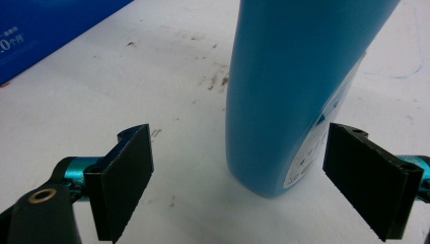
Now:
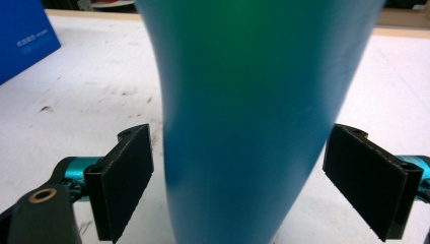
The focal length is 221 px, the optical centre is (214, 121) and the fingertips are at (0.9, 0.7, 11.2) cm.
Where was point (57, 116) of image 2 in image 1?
[139, 50]
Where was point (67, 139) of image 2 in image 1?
[146, 69]
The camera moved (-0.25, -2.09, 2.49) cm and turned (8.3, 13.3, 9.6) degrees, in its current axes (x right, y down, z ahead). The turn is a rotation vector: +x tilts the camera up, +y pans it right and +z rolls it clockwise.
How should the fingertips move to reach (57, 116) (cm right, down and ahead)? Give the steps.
Same point in image 1: (139, 50)
Lens distortion: small
Without the rotation = (139, 50) rotated by (-8.3, -13.3, -9.6) degrees = (70, 97)
Disparity in y = 97 − 116 = -19 px
Pixels from centre = 97 − 121 = -24 px
Depth = (focal length × move down − pixels from centre × move ahead) ÷ disparity = (221 × (-2.09) − (-24) × 2.49) ÷ (-19) = (-461.89 − (-59.76)) ÷ (-19) = -402.13 ÷ (-19) = 21.2 cm
Right of the camera ≈ -15.3 cm
Down from the camera ≈ -0.5 cm
Offset = (right, down, depth) − fingertips = (-15.3, -0.5, 21.2) − (0.9, 0.7, 11.2) = (-16.2, -1.2, 10.0) cm
Would closing now pinch that exact spot? no
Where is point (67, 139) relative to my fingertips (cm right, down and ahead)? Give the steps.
Same point in image 1: (146, 69)
Lens distortion: small
Without the rotation = (146, 69) rotated by (-8.3, -13.3, -9.6) degrees = (81, 116)
Disparity in y = 116 − 139 = -23 px
Pixels from centre = 116 − 121 = -5 px
Depth = (focal length × move down − pixels from centre × move ahead) ÷ disparity = (221 × (-2.09) − (-5) × 2.49) ÷ (-23) = (-461.89 − (-12.45)) ÷ (-23) = -449.44 ÷ (-23) = 19.5 cm
Right of the camera ≈ -13.1 cm
Down from the camera ≈ 1.6 cm
Offset = (right, down, depth) − fingertips = (-13.1, 1.6, 19.5) − (0.9, 0.7, 11.2) = (-14.0, 0.9, 8.3) cm
Would closing now pinch that exact spot? no
